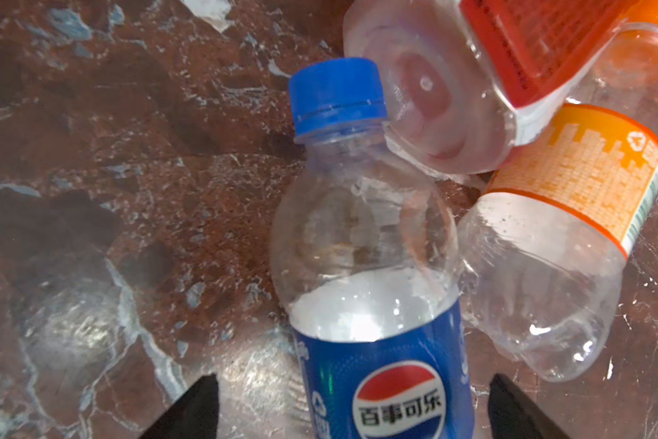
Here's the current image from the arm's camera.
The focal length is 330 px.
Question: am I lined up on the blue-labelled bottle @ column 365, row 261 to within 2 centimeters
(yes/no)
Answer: no

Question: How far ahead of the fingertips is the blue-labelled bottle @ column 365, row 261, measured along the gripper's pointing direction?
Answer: approximately 0.011 meters

